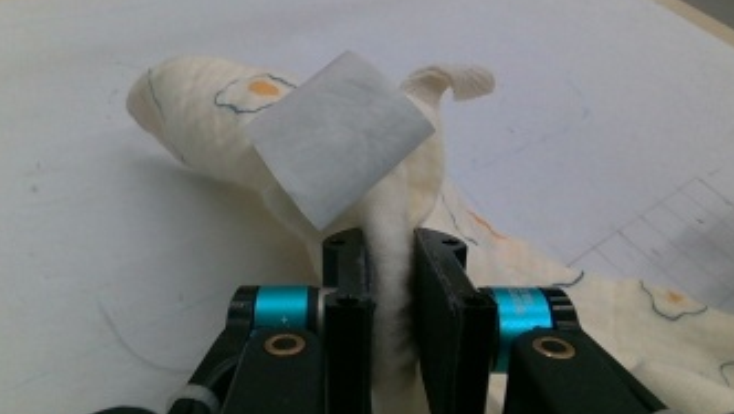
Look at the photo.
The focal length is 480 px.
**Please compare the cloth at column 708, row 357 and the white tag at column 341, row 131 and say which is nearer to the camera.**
The white tag

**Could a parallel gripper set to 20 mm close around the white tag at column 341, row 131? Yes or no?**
No

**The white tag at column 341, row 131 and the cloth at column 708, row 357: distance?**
6.6 in

